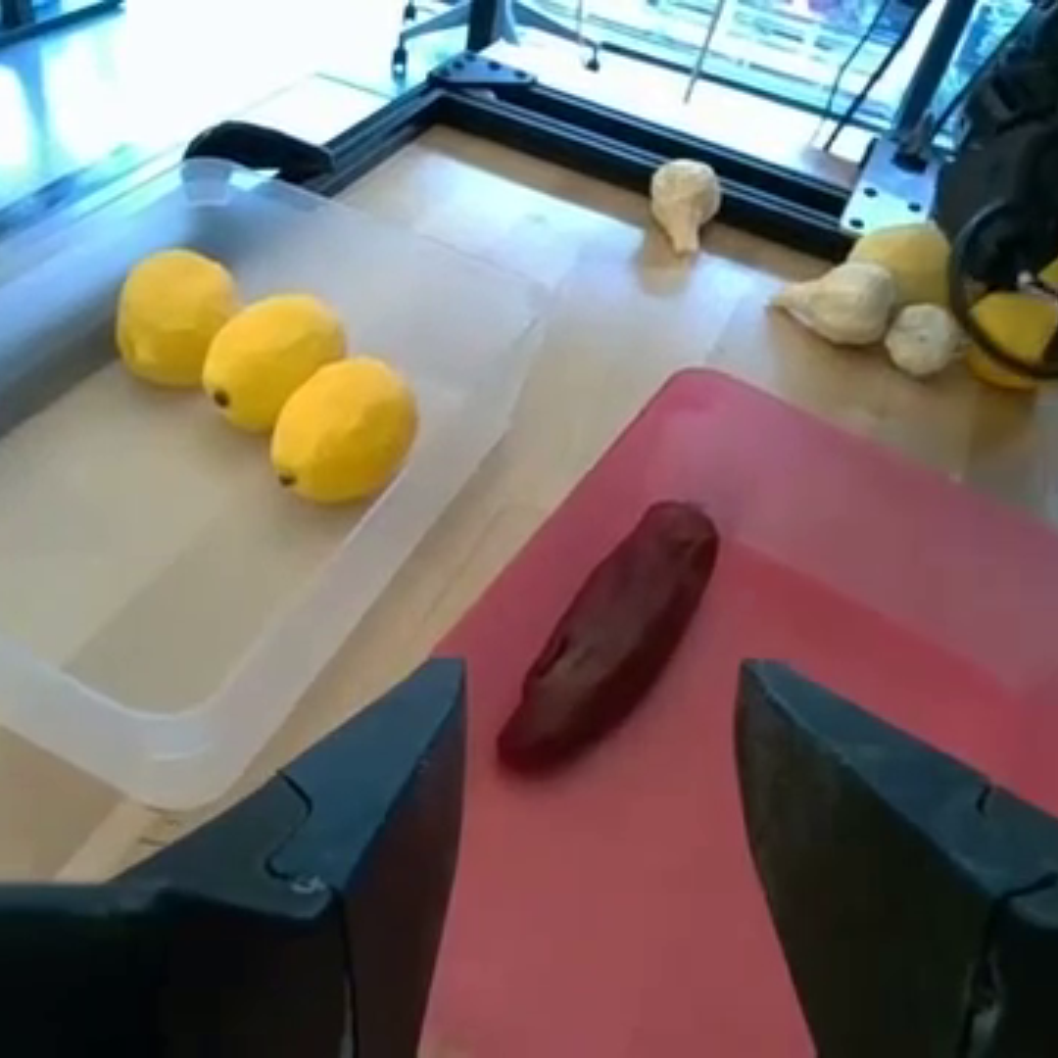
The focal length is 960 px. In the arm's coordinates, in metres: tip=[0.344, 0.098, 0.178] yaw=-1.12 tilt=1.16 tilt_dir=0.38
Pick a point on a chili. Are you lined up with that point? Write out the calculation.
Chili: at (612, 624)
Spot straight below the gripper: below the image
Gap right in the image: about 0.049 m
Gap up in the image: about 0.147 m
Image right, in the arm's axes = (cos(yaw), sin(yaw)) = (cos(-1.12), sin(-1.12)) = (0.436, -0.900)
Image up, in the arm's axes = (-sin(yaw), cos(yaw)) = (0.900, 0.436)
Move = gap right * image right + gap up * image up = 0.049 * (0.436, -0.900) + 0.147 * (0.900, 0.436) = (0.154, 0.020) m
Goal = tip + move = (0.344, 0.098) + (0.154, 0.020) = (0.498, 0.118) m
Distance to move = sqrt(0.154^2 + 0.020^2) = 0.155 m
Lined up (within 0.02 m)? 0.155 >= 0.02, so no
